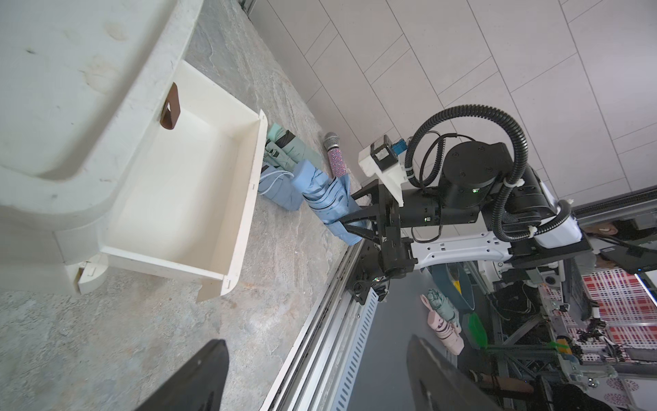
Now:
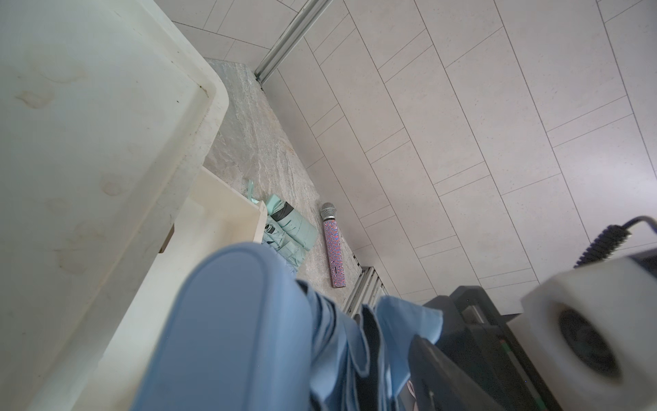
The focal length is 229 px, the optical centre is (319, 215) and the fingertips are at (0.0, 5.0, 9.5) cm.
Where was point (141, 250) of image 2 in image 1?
[151, 82]
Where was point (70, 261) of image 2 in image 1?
[94, 83]
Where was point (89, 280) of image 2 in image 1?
[113, 98]
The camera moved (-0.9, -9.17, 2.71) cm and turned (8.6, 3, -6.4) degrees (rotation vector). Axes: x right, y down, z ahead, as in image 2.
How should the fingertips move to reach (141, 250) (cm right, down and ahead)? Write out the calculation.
Match in image 1: (151, 82)
Lens distortion: small, but non-square pixels can throw off triangulation
Estimated depth ≈ 13.3 cm
Right of the camera = (x − centre x) × depth / focal length = (141 − 319) × 13.3 / 229 = -10.3 cm
Down from the camera = (y − centre y) × depth / focal length = (250 − 215) × 13.3 / 229 = 2.0 cm
Offset = (right, down, depth) − fingertips = (-10.3, 2.0, 13.3) − (0.0, 5.0, 9.5) = (-10.3, -3.0, 3.8) cm
Between the fingers? no
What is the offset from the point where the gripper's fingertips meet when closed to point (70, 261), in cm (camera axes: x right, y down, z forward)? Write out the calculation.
Match in image 1: (94, 83)
Lens distortion: small
With the camera's turn undone = (94, 83) rotated by (-8.6, -3, 6.4) degrees = (103, 97)
Shift in y = 97 − 261 = -164 px
Pixels from centre = 97 − 215 = -118 px
Depth = (focal length × move down − pixels from centre × move ahead) / shift = (229 × (-9.17) − (-118) × 2.71) / (-164) = (-2099.93 − (-319.78)) / (-164) = -1780.15 / (-164) = 10.9 cm
Right of the camera ≈ -11.8 cm
Down from the camera ≈ 2.0 cm
Offset = (right, down, depth) − fingertips = (-11.8, 2.0, 10.9) − (0.0, 5.0, 9.5) = (-11.8, -3.0, 1.4) cm
Between the fingers? no
